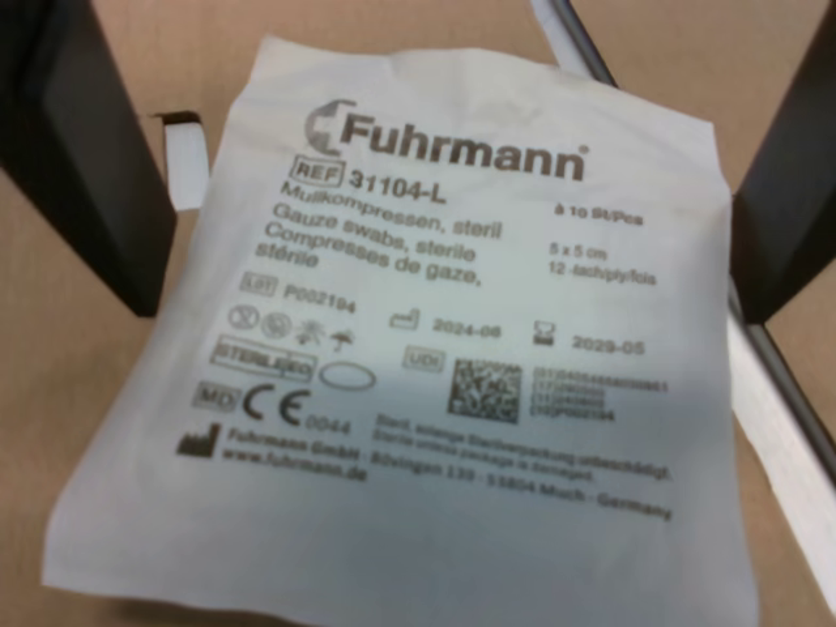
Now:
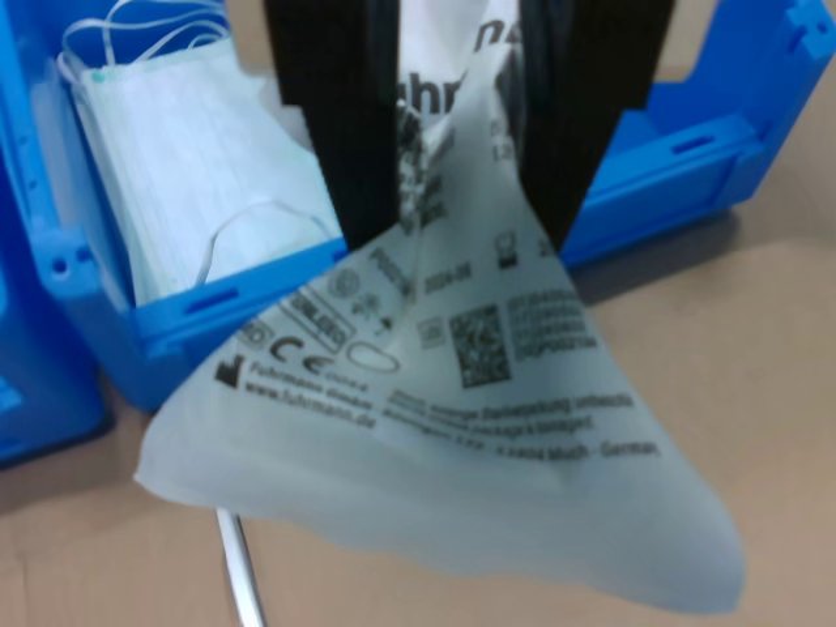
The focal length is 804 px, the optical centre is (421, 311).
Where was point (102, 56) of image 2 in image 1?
out of view
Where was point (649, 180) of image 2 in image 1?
out of view
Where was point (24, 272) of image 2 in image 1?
out of view
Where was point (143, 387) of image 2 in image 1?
out of view
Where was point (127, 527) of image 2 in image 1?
out of view
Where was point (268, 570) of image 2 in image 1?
out of view
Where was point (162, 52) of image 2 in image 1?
out of view
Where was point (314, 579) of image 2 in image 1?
out of view
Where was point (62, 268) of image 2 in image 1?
out of view
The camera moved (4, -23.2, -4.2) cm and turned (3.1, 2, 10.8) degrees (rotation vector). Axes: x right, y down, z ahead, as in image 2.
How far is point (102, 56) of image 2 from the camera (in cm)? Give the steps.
In image 1: out of view, so can't triangulate
Depth by eye: about 43.6 cm
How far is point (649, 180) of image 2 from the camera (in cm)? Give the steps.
In image 1: out of view, so can't triangulate
Depth by eye: about 34.2 cm
